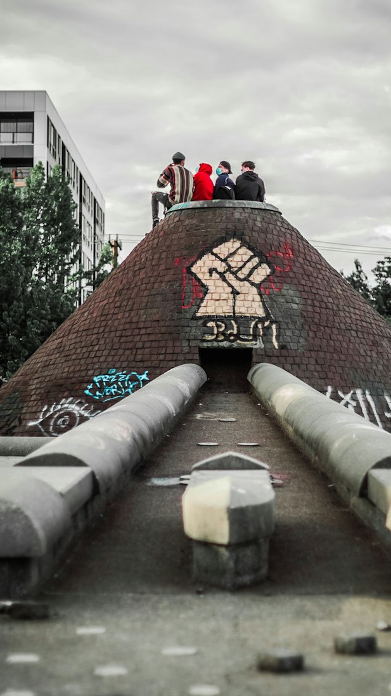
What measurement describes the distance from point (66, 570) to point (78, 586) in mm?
269

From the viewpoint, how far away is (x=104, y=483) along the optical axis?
6120mm

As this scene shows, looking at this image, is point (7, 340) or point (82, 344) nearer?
point (82, 344)

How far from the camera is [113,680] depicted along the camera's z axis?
3331mm

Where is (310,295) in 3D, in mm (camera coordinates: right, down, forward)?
(1933, -886, 15324)

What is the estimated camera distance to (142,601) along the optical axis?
4.49m

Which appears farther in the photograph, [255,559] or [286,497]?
[286,497]

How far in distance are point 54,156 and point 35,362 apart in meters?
48.2

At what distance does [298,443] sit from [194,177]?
8.96 m

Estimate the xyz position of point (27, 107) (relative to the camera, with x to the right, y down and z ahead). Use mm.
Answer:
(-10785, -15441, 59358)

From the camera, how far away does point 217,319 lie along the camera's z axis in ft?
47.4

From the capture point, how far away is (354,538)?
558 cm

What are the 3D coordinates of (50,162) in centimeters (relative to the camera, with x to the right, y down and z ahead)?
(-942, -1203, 5990)

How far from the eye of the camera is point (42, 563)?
15.5 feet

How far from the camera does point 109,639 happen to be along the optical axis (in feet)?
12.7

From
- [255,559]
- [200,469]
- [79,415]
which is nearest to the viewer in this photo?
[255,559]

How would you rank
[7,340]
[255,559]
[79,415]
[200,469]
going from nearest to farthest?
[255,559] → [200,469] → [79,415] → [7,340]

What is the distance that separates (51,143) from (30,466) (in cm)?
5750

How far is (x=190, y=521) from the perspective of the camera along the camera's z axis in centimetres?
479

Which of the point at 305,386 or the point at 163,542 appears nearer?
the point at 163,542

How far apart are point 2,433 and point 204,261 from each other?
424 centimetres

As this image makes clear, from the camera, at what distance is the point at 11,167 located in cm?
5954

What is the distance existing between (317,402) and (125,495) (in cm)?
280
